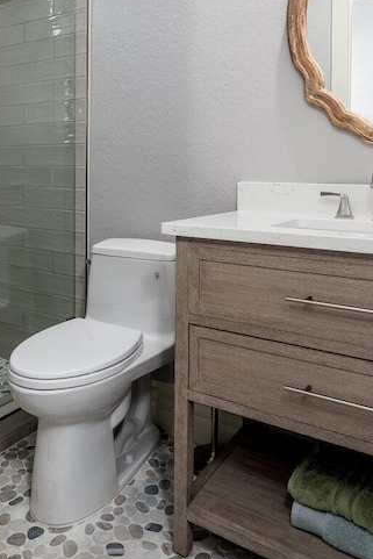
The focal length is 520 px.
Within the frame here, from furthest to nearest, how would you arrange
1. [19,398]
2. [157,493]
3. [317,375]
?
[157,493] > [19,398] > [317,375]

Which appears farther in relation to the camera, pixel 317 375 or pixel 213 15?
pixel 213 15

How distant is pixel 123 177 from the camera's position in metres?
2.07

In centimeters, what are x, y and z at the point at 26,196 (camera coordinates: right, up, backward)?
(-70, 36, -217)

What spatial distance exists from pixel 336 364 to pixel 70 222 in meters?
1.35

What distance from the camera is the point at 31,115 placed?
6.84ft

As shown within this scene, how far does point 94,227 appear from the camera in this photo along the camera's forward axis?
220 centimetres

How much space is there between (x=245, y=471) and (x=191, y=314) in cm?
54

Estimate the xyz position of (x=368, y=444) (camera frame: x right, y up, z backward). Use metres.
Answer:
(0.38, -0.33, -1.26)

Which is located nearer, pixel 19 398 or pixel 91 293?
pixel 19 398

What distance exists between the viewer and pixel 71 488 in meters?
1.63

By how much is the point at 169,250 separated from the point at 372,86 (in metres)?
0.85

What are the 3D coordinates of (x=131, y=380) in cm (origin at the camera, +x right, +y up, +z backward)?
(-18, -30, -168)

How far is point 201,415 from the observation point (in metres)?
2.03

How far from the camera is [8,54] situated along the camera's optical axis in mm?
2008

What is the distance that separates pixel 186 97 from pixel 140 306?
30.9 inches

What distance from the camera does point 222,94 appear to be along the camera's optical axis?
177 cm

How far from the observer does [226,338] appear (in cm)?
138

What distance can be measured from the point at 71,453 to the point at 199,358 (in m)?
0.51

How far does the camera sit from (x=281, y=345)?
1.31m

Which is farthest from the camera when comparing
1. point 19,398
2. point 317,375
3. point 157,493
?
point 157,493

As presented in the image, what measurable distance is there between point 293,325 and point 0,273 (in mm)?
1422

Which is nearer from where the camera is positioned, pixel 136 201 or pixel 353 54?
pixel 353 54
